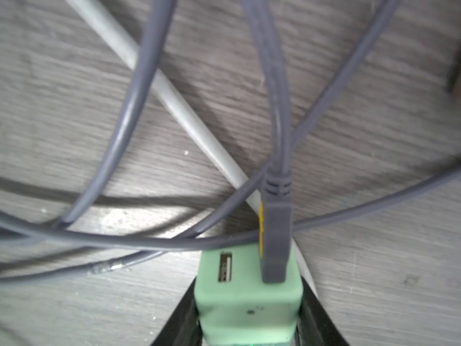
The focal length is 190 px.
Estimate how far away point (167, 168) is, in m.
0.08
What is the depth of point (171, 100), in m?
0.07
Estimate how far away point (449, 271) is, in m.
0.11
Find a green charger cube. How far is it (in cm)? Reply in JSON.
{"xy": [248, 310], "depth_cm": 7.0}
